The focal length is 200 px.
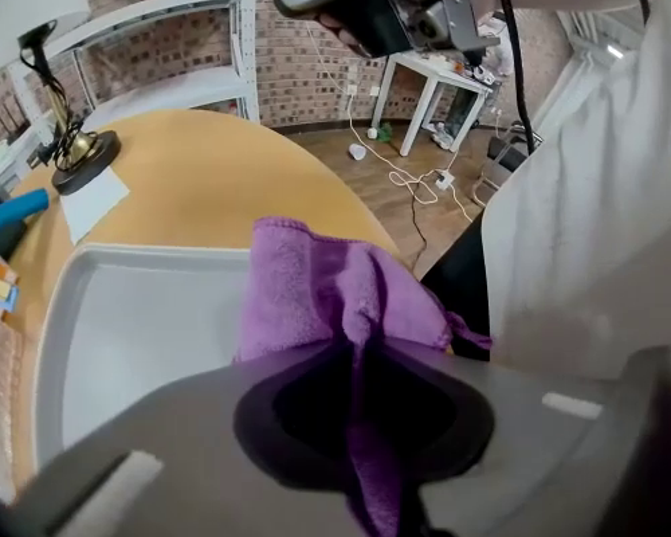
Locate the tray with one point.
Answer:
[134, 328]

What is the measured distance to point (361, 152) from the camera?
4.357 feet

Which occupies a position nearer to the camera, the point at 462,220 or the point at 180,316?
the point at 180,316

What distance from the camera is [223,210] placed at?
16.0 centimetres

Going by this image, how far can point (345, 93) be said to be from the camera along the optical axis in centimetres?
128.6

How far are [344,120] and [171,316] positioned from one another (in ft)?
6.264

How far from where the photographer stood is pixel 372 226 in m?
0.165

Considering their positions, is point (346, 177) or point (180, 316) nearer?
point (180, 316)

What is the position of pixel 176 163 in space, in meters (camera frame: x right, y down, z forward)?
(-0.187, -0.115, 0.184)

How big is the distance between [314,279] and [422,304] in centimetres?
6.3

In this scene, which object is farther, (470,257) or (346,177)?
(346,177)

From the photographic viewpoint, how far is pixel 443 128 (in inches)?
63.27

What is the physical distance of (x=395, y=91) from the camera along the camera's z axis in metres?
1.385

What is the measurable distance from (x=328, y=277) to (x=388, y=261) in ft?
0.120

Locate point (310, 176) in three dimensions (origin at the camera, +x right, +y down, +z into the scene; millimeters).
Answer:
(-26, -92, 189)

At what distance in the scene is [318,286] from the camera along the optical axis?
0.372 ft

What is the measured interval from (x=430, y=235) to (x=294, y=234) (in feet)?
3.761

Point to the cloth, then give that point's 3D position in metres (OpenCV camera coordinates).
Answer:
(321,294), at (-0.008, 0.015, 0.113)

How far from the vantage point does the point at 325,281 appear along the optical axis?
0.377 ft
